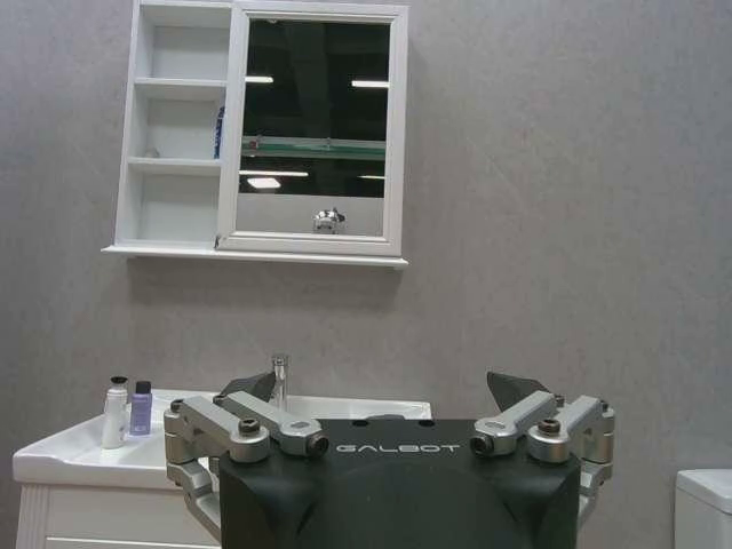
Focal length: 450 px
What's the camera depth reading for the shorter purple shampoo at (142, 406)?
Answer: 102.2 centimeters
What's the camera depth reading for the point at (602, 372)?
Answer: 118.2 centimeters
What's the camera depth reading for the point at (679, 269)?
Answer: 118.9 centimeters
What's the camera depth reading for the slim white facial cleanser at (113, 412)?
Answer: 92.0 centimeters
